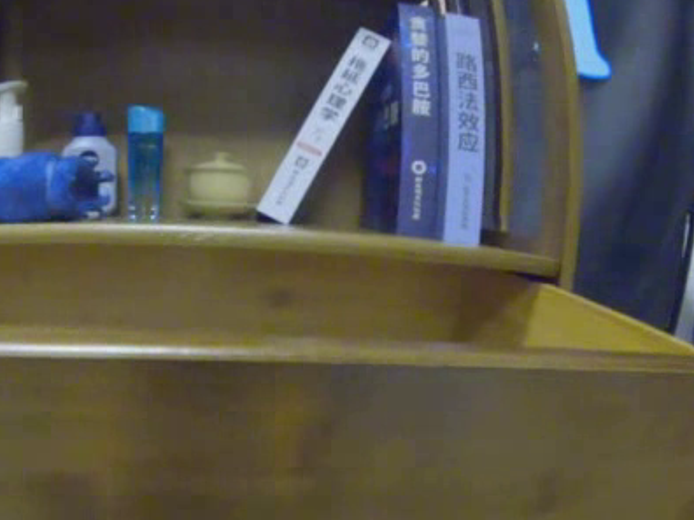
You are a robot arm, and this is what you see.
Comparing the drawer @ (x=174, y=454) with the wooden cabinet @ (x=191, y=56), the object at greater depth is the wooden cabinet.
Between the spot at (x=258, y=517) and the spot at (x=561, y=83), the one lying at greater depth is the spot at (x=561, y=83).
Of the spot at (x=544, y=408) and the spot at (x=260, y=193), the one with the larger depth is the spot at (x=260, y=193).
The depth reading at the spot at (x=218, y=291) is four hundred twenty-three millimetres.
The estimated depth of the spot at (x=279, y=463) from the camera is one hundred thirty-two millimetres.
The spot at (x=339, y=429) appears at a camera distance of one hundred thirty-five millimetres.
